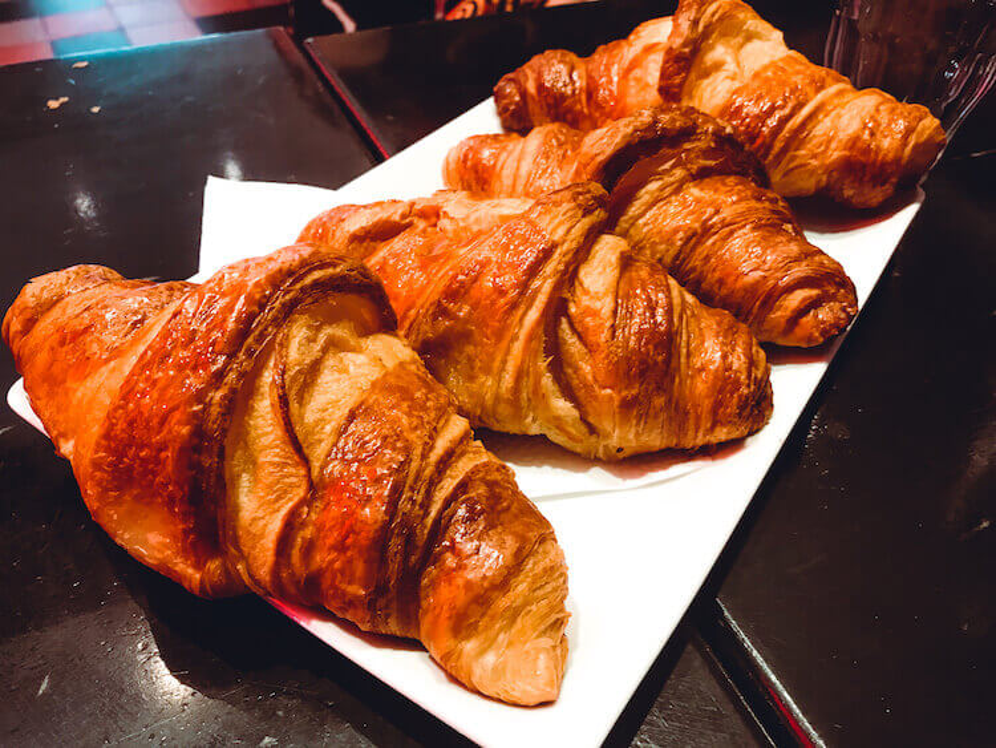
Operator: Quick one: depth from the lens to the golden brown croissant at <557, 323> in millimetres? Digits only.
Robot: 267
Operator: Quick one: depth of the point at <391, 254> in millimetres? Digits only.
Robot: 281
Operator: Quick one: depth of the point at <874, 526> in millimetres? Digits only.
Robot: 272
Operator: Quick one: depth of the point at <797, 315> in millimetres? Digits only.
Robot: 291
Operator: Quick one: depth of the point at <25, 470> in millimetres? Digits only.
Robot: 284
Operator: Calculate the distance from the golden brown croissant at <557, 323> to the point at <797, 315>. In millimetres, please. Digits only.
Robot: 78
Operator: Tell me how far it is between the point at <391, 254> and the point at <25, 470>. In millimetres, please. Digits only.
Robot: 126
